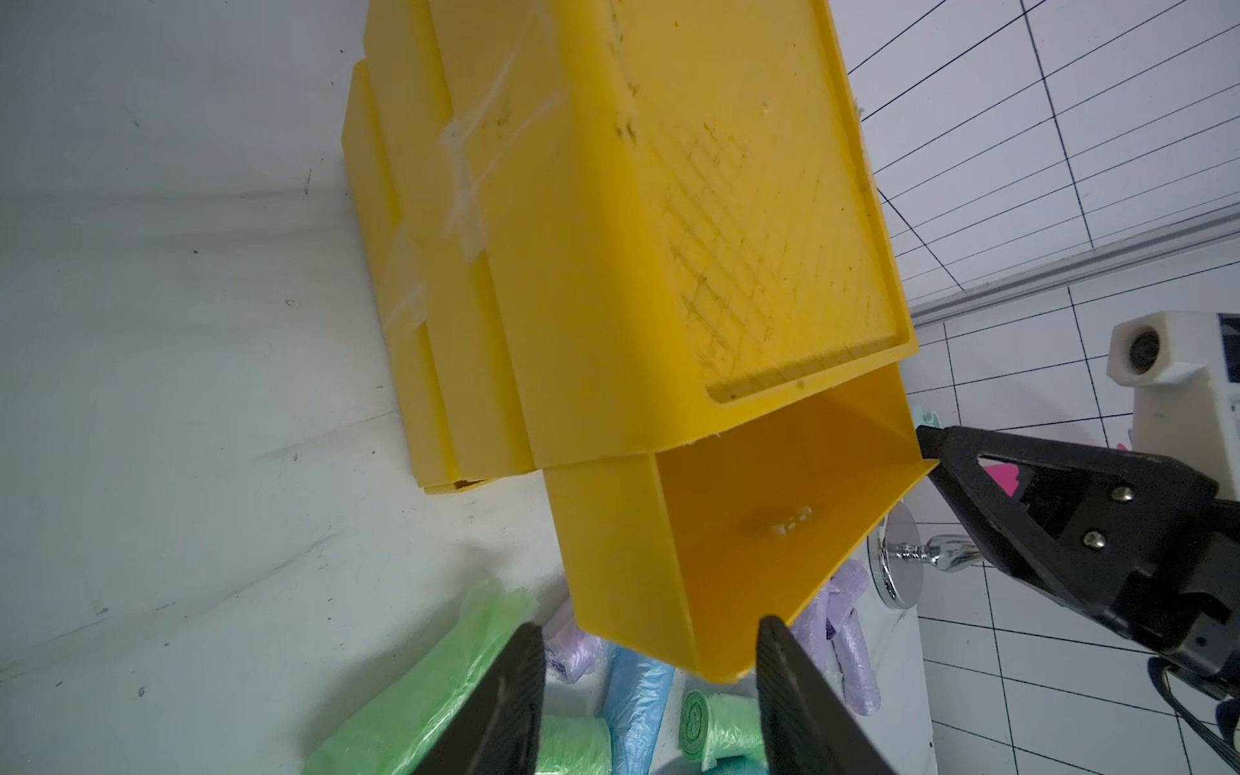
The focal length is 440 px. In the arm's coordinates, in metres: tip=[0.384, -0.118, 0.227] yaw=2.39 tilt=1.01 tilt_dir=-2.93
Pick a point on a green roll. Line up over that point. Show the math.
Green roll: pixel (721, 719)
Where the gripper would land: (388, 572)
Gap right in the picture ≈ 0.241 m
Gap up in the picture ≈ -0.110 m
Picture right, in the arm's axes = (cos(yaw), sin(yaw)) = (cos(2.39), sin(2.39)) = (-0.731, 0.683)
Picture up, in the arm's axes = (-sin(yaw), cos(yaw)) = (-0.683, -0.731)
Move = gap right × picture right + gap up × picture up = 0.241 × (-0.731, 0.683) + (-0.110) × (-0.683, -0.731) = (-0.101, 0.245) m
Goal = tip + move = (0.384, -0.118) + (-0.101, 0.245) = (0.283, 0.127) m
Length of the move = √((-0.101)² + 0.245²) = 0.265 m
Already lined up (within 0.02 m)? 0.265 ≥ 0.02, so no
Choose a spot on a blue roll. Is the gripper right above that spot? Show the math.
Blue roll: pixel (639, 687)
Where the gripper would land: (388, 572)
Gap right in the picture ≈ 0.159 m
Gap up in the picture ≈ -0.075 m
Picture right, in the arm's axes = (cos(yaw), sin(yaw)) = (cos(2.39), sin(2.39)) = (-0.731, 0.683)
Picture up, in the arm's axes = (-sin(yaw), cos(yaw)) = (-0.683, -0.731)
Move = gap right × picture right + gap up × picture up = 0.159 × (-0.731, 0.683) + (-0.075) × (-0.683, -0.731) = (-0.065, 0.163) m
Goal = tip + move = (0.384, -0.118) + (-0.065, 0.163) = (0.319, 0.045) m
Length of the move = √((-0.065)² + 0.163²) = 0.175 m
Lined up (within 0.02 m)? 0.175 ≥ 0.02, so no
